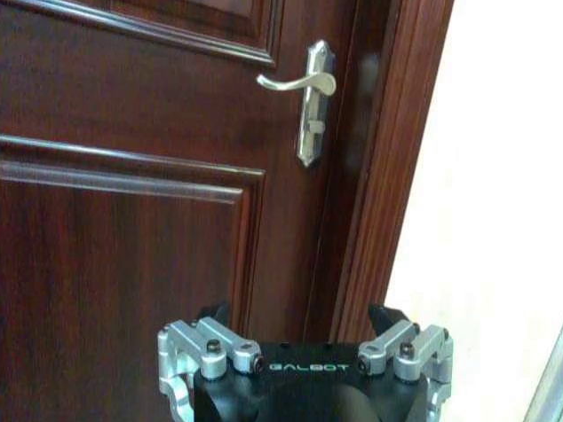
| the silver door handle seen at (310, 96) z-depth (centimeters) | 46.8 |
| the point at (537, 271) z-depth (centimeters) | 58.5 |
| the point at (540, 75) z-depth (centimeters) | 46.5 |
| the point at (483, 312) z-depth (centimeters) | 57.8 |
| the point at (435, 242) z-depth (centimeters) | 50.2 |
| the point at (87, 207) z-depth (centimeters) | 45.1 |
